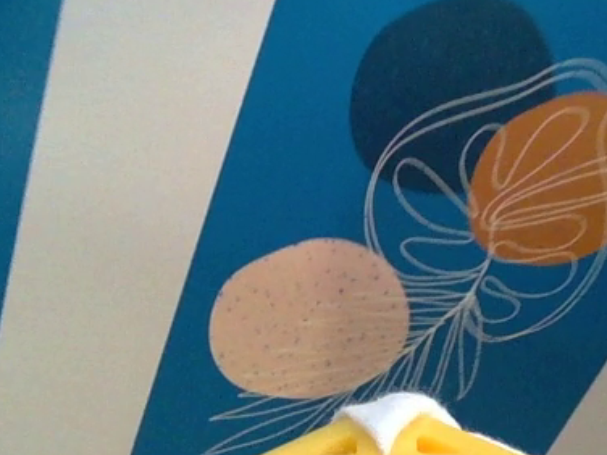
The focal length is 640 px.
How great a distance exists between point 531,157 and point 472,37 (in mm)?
112

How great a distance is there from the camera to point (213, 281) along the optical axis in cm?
51.6

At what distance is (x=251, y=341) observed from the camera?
0.548 m

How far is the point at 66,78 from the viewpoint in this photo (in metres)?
0.430

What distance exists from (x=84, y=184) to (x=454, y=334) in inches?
13.08

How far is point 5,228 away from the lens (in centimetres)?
47.8

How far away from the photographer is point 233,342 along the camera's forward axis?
1.792 ft

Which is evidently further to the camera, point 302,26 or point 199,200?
point 199,200

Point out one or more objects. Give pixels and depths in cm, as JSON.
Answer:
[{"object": "white t-shirt", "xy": [388, 415], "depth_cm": 8.8}, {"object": "blue patterned wall", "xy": [475, 66], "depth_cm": 44.9}]

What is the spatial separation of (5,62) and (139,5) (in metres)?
0.092

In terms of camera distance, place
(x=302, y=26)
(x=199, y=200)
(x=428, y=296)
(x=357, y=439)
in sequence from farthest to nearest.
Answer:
(x=428, y=296) → (x=199, y=200) → (x=302, y=26) → (x=357, y=439)

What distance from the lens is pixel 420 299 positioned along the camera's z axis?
544 mm

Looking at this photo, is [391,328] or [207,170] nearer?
[207,170]

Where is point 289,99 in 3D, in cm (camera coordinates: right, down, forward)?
(-0.9, -9.0, 44.9)

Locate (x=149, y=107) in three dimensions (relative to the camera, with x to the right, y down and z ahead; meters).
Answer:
(-0.103, -0.082, 0.444)

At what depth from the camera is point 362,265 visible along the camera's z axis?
20.54 inches

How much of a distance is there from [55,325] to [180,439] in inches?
6.26

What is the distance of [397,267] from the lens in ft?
1.726
